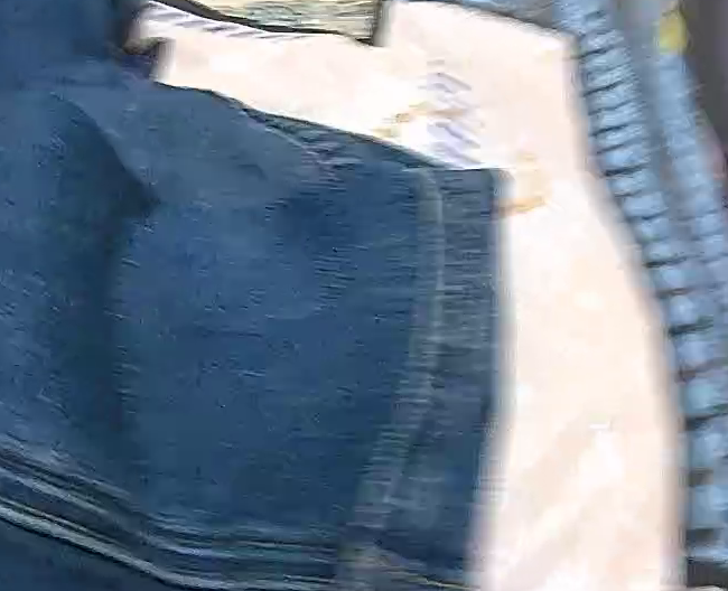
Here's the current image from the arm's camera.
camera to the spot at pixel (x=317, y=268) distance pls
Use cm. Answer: 14.7 cm
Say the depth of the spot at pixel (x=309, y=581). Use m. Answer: 0.119 m
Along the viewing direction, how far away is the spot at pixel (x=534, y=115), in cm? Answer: 27.3 cm
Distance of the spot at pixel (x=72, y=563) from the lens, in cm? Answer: 10.8 cm
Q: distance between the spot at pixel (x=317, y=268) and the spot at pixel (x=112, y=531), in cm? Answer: 6.8 cm
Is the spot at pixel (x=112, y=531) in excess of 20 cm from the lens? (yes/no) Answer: No
